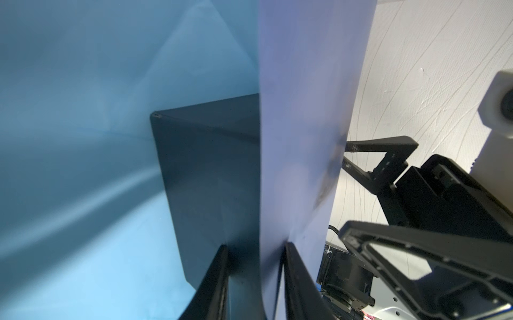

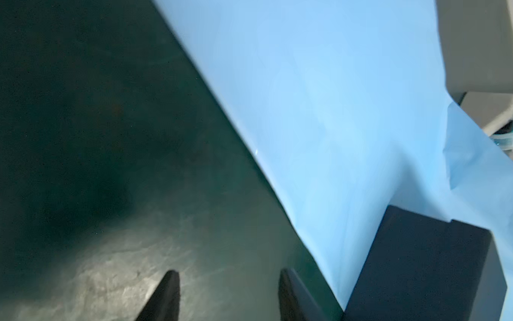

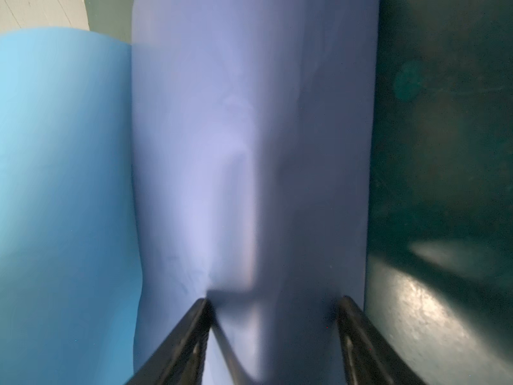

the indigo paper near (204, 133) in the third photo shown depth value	2.9 inches
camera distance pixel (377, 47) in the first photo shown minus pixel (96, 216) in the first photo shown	15.0 inches
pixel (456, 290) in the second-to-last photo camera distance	7.6 inches
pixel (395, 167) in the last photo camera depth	3.9 inches
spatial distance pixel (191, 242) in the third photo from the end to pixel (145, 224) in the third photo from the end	1.1 inches
